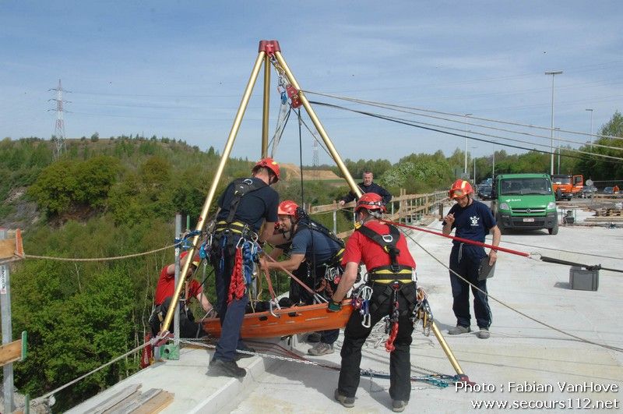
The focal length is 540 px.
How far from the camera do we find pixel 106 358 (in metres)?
25.0

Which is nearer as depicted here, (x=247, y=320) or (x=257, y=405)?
(x=257, y=405)

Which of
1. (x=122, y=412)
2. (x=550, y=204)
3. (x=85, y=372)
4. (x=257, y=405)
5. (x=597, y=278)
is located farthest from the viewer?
(x=85, y=372)

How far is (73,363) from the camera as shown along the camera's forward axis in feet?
78.8

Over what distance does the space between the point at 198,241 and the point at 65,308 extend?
23.2m

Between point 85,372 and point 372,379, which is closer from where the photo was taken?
point 372,379

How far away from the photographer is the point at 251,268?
4840 millimetres

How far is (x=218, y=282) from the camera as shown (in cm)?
502

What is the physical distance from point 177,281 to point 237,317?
0.86m

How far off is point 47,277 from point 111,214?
39431 millimetres

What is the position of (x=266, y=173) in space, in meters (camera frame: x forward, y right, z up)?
(5.28, -0.44, 0.33)

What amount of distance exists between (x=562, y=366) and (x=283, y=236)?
10.4ft

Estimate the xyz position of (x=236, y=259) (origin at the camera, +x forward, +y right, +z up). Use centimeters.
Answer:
(470, -66, -46)

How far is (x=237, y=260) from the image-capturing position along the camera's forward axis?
15.4ft

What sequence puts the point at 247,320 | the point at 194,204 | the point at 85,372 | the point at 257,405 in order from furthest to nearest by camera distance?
the point at 194,204
the point at 85,372
the point at 247,320
the point at 257,405

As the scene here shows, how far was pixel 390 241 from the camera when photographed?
4.37 m

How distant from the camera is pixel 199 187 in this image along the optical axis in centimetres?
6119

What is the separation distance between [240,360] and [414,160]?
225 feet

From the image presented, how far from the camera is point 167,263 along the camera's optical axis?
29391 mm

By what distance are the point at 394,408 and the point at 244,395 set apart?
1.33 metres

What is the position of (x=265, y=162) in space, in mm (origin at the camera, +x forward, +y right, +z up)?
(5262, -453, 434)

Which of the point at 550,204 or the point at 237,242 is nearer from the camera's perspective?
the point at 237,242

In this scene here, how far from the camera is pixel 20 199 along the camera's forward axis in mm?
77750
